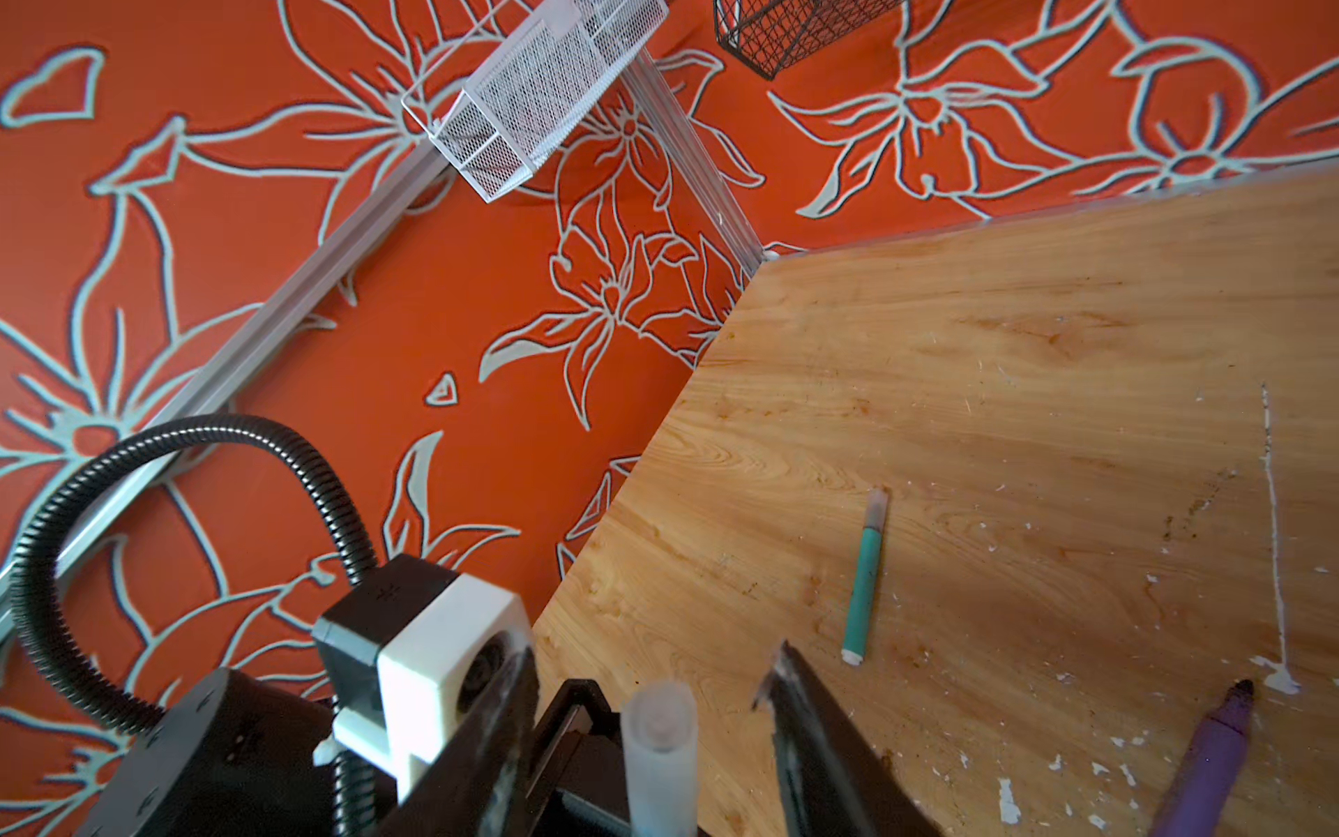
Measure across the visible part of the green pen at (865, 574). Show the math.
Physical span ≈ 13.8 cm
Endpoints: (851, 665), (880, 487)
Span in the image = √((880 - 851)² + (665 - 487)²) = 180 px
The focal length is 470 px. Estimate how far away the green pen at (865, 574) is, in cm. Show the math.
Distance from the camera = focal length · physical span / span in the image = 470 · 13.8 / 180 = 36.0 cm
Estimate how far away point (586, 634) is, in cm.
53.8
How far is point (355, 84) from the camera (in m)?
0.484
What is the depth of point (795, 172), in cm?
65.3
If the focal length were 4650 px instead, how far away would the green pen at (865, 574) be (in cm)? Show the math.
Distance from the camera = focal length · physical span / span in the image = 4650 · 13.8 / 180 = 356.5 cm
